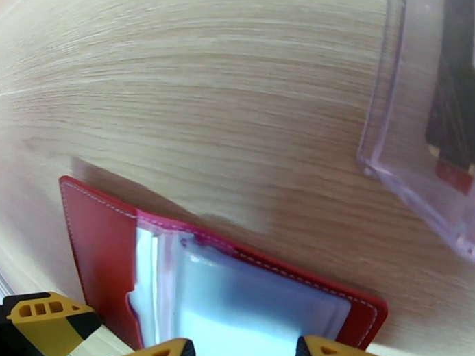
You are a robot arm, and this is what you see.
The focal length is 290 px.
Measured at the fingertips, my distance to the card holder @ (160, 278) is 4.9 cm.
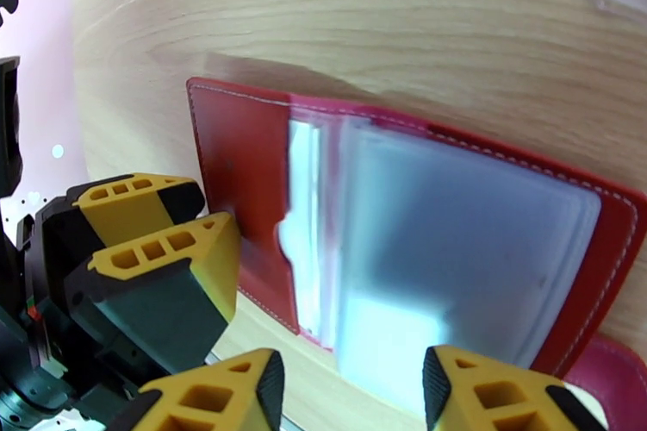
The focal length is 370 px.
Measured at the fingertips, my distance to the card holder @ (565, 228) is 6.3 cm.
